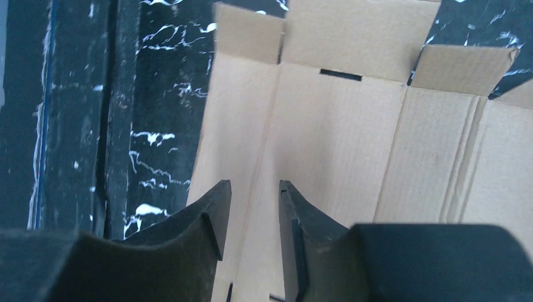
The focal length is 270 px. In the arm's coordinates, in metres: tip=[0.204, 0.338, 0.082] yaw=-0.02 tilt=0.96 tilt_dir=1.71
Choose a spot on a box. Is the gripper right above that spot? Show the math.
Box: pixel (396, 152)
Where the gripper would land: (270, 182)
Error right in the picture ≈ 0.088 m
Error up in the picture ≈ 0.021 m
Picture right, in the arm's axes = (cos(yaw), sin(yaw)) = (cos(-0.02), sin(-0.02)) = (1.000, -0.020)
Picture up, in the arm's axes = (-sin(yaw), cos(yaw)) = (0.020, 1.000)
Move = error right × picture right + error up × picture up = 0.088 × (1.000, -0.020) + 0.021 × (0.020, 1.000) = (0.088, 0.019) m
Target = tip + move = (0.204, 0.338) + (0.088, 0.019) = (0.292, 0.357) m
Length of the move = √(0.088² + 0.019²) = 0.090 m
Lined up (within 0.02 m)? 0.090 ≥ 0.02, so no
